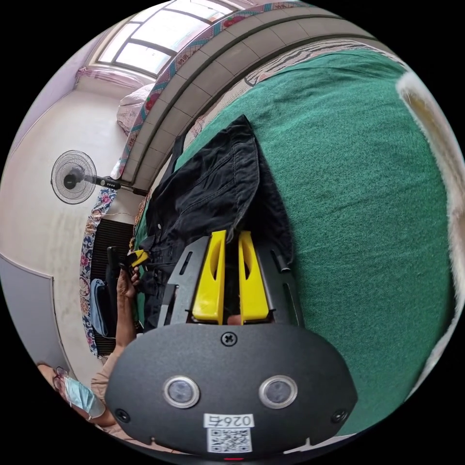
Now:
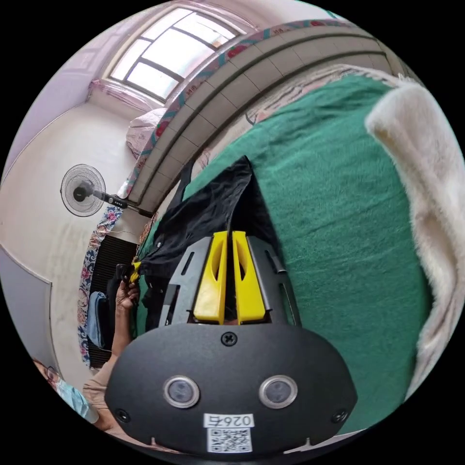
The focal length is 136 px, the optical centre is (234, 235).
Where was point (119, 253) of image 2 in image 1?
[116, 236]
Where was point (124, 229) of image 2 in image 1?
[120, 210]
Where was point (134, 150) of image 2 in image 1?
[125, 129]
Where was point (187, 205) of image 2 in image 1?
[176, 176]
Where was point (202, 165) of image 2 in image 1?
[195, 134]
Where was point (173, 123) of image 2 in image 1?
[164, 94]
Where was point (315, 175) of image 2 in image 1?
[337, 136]
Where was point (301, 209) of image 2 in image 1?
[320, 178]
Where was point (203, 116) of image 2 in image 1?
[197, 84]
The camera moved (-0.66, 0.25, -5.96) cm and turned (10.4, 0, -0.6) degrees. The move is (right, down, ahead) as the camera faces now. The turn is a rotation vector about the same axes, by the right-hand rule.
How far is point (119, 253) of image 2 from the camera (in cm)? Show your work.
Same point in image 1: (116, 236)
Lens distortion: too large to triangulate
Depth by eye ≈ 117.0 cm
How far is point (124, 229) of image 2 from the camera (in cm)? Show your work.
Same point in image 1: (120, 210)
Lens distortion: too large to triangulate
Depth by eye ≈ 134.4 cm
